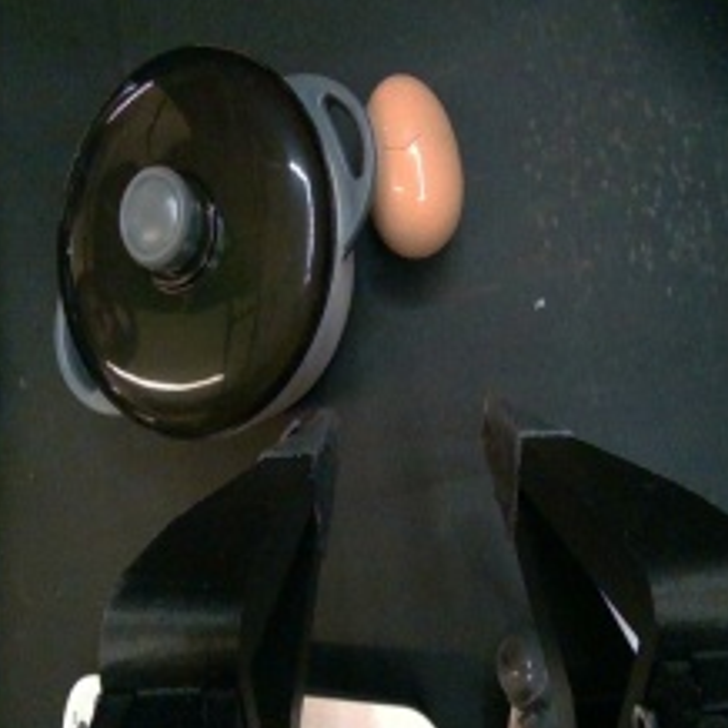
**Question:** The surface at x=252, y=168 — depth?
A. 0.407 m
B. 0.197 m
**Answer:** B

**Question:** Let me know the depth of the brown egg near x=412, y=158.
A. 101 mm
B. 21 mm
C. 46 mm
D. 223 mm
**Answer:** D

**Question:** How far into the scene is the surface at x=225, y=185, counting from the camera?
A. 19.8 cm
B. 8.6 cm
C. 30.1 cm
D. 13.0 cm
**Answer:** A

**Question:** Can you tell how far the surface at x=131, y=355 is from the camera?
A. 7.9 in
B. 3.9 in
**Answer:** A

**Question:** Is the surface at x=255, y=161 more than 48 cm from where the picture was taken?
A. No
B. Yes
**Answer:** A

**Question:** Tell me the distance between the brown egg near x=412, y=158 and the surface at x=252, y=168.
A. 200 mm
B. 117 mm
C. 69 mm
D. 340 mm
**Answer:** C

